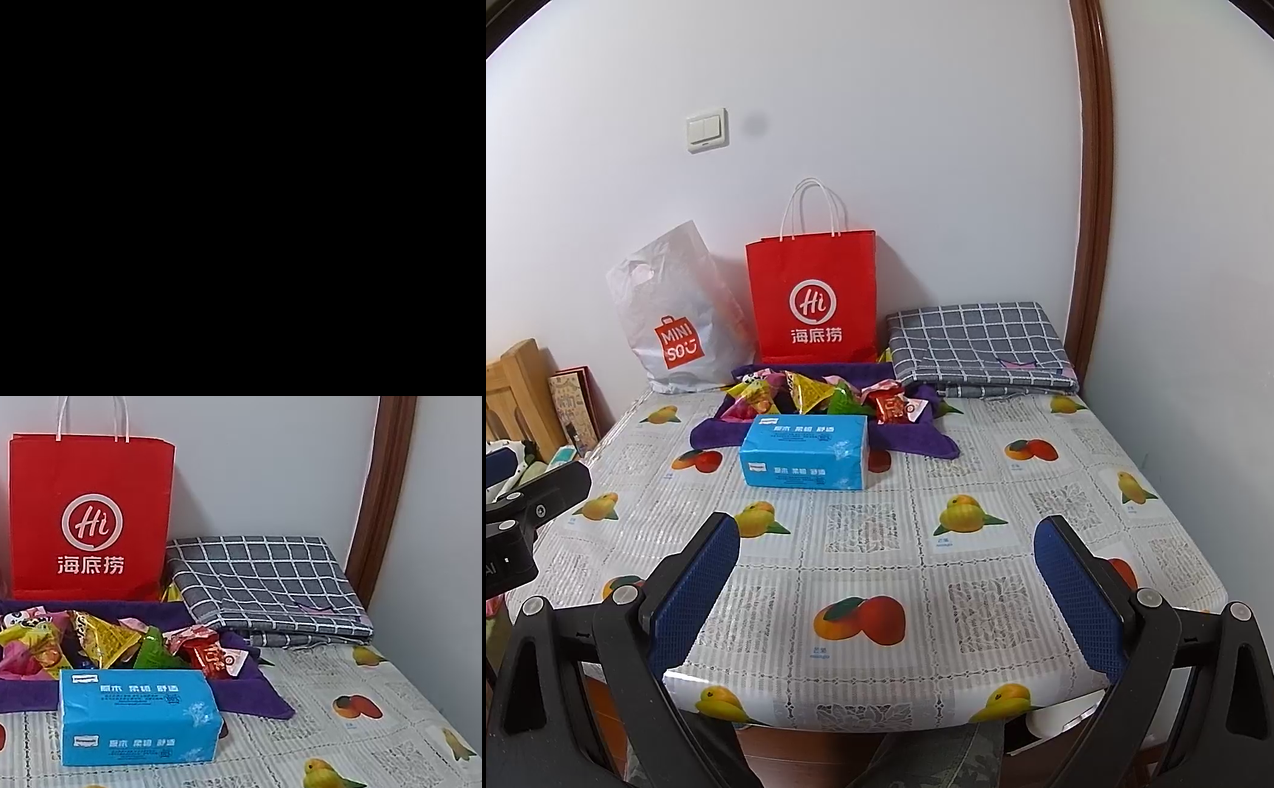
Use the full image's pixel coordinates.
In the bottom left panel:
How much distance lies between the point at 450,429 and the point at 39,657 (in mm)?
801

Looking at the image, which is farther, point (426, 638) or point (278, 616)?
point (426, 638)

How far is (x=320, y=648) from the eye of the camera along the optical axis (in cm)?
73.9

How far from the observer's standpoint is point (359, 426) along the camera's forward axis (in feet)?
2.810

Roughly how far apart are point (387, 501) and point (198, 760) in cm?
68.8

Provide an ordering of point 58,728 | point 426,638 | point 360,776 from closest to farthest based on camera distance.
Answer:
point 58,728 < point 360,776 < point 426,638

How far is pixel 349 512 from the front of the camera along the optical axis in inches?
36.80

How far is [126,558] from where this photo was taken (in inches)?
25.39

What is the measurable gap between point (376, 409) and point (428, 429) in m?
0.115

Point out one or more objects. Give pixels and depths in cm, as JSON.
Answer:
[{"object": "red paper bag", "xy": [91, 517], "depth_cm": 59.6}, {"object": "folded checked cloth", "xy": [263, 591], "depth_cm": 76.0}]

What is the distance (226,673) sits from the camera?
56.5 cm

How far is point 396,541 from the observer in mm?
913

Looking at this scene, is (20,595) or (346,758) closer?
(346,758)

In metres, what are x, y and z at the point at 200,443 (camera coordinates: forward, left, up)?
(0.739, 0.056, 0.251)

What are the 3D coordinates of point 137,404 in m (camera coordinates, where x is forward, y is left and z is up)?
(0.664, 0.142, 0.301)

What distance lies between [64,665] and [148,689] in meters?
0.127

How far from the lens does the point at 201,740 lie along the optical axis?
0.424m

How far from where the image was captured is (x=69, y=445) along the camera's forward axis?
0.546m
